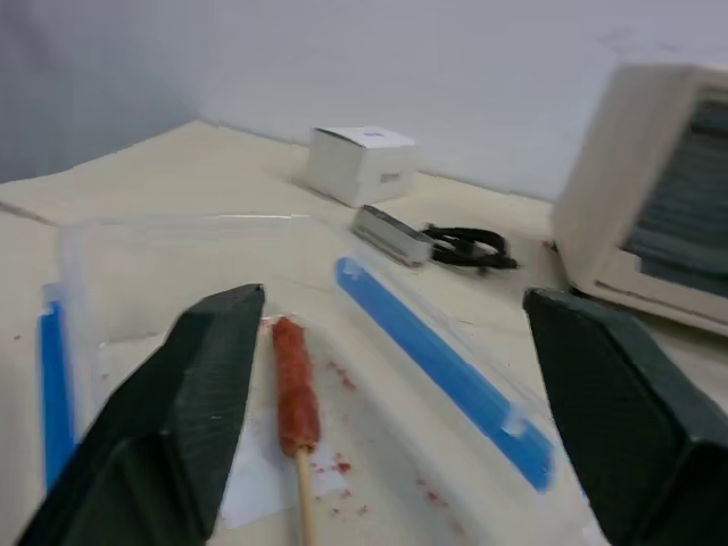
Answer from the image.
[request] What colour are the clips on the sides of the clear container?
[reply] Bright blue
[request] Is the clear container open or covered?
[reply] The clear container is open, with no lid on top.
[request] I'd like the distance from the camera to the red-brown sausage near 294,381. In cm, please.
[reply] roughly 20.8 centimeters
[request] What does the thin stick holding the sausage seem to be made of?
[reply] The stick seems to be made of wood.
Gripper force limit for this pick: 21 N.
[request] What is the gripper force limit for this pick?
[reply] The gripper force limit for this pick is 21 N.
